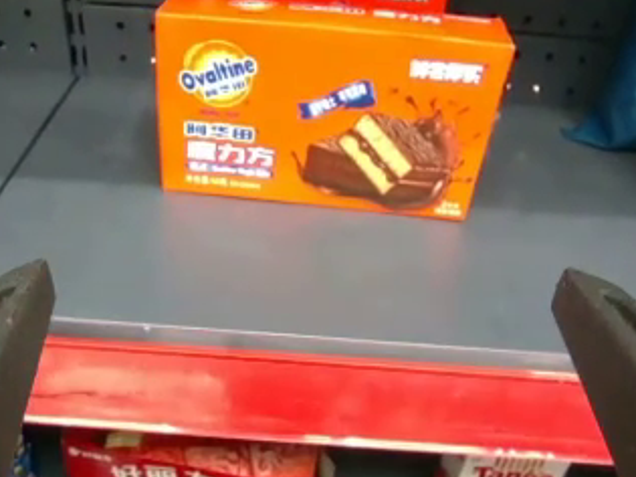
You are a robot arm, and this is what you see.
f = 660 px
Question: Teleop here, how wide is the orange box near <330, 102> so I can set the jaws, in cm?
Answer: ~9.3 cm.

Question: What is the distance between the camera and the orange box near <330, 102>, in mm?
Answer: ~302 mm.

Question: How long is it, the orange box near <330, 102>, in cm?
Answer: ~15.6 cm.

